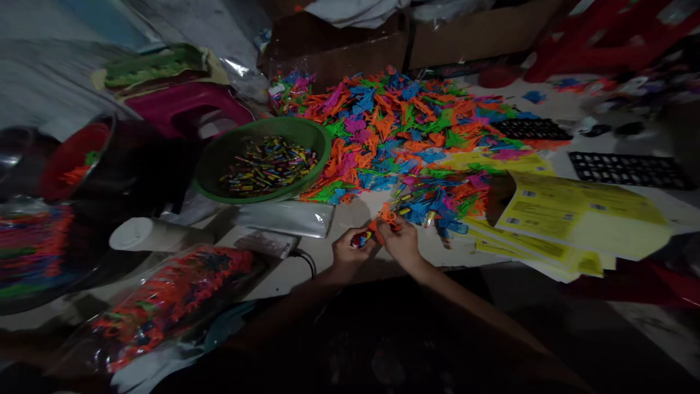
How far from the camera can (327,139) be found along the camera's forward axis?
1.348 feet

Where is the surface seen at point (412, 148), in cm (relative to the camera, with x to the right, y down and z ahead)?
(21.1, -19.3, 52.2)

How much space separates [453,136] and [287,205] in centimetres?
53.9

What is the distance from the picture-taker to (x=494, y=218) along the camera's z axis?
0.397m

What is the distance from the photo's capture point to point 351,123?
0.481 meters

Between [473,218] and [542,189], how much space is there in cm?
14.2

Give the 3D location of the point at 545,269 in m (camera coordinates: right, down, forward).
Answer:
(0.406, 0.191, 0.345)

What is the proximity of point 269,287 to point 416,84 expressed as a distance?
3.503 feet

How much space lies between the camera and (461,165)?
0.481 metres

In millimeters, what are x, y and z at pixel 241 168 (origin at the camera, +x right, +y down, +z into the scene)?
(-286, -110, 494)

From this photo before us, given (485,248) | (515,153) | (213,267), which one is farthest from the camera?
(515,153)

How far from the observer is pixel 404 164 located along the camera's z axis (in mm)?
474

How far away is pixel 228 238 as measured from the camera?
0.463 m

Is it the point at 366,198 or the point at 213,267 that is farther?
the point at 366,198

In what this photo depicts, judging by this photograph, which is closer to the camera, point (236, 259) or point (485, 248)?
point (236, 259)

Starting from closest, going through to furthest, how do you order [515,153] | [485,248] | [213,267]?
[213,267] → [485,248] → [515,153]

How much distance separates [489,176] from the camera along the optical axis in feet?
1.400

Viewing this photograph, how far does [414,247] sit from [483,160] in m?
0.423

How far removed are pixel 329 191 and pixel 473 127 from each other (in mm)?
481

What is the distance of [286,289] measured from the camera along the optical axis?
1.266 ft

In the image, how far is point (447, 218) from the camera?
1.289 ft

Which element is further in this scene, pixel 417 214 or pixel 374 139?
pixel 374 139

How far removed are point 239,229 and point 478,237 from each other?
1.936 feet
